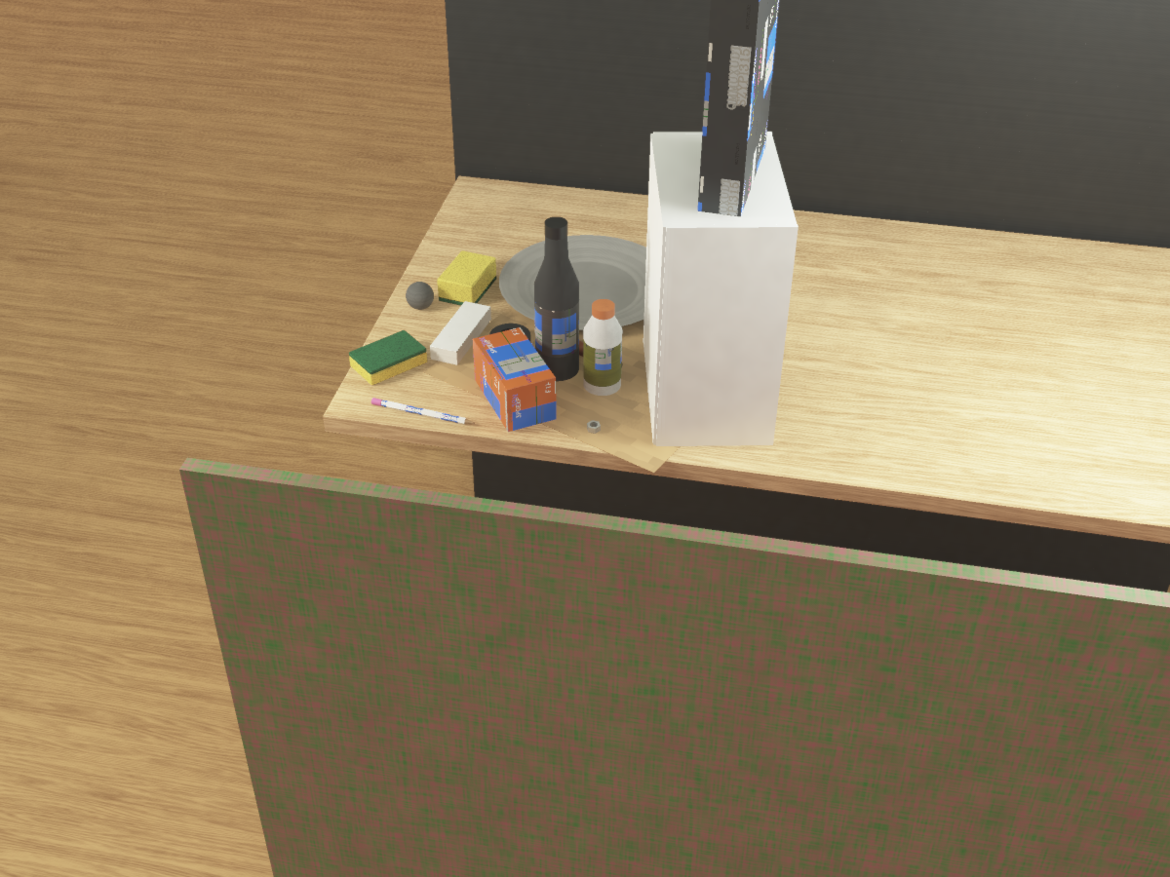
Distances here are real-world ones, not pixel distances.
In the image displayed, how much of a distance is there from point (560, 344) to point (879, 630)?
655 millimetres

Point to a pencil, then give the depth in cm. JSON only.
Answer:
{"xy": [420, 411], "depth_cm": 185.2}

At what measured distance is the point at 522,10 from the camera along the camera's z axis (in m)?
2.183

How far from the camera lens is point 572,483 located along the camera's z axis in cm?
277.3

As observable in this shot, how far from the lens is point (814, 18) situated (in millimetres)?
2099

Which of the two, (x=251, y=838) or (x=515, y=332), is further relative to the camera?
(x=251, y=838)

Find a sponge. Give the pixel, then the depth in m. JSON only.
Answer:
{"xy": [467, 278], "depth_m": 2.050}

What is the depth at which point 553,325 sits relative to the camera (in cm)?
186.0

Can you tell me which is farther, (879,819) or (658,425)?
(658,425)

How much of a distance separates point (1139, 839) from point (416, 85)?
3415 millimetres

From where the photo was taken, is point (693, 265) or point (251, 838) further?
point (251, 838)

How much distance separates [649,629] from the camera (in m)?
1.477

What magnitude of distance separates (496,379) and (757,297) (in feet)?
1.191

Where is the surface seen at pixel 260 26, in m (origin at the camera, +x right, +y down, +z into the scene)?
(-1.090, -1.385, 4.711)

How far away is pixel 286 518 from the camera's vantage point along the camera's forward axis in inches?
58.40

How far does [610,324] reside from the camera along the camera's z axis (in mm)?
1833

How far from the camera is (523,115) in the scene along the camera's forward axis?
229.5 centimetres

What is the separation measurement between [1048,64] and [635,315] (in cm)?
72.1

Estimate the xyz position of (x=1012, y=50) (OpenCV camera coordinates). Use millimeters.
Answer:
(632, -574, 2070)
